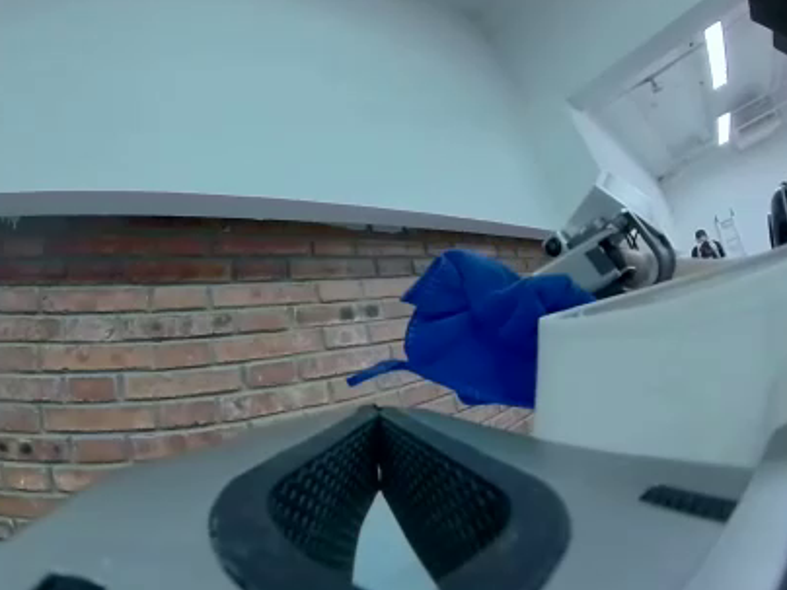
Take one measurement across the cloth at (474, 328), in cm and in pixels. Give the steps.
True span ≈ 9.1 cm
Opposite edges: (457, 396), (492, 258)
Span in pixels = √((492 − 457)² + (396 − 258)²) = 142 px
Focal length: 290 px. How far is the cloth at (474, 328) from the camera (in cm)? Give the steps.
Depth = focal length × true span / span in pixels = 290 × 9.1 / 142 = 18.6 cm
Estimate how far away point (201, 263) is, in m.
0.60
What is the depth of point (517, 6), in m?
1.50
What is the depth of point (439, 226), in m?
0.90
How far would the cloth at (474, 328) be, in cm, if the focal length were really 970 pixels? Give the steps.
Depth = focal length × true span / span in pixels = 970 × 9.1 / 142 = 62.2 cm
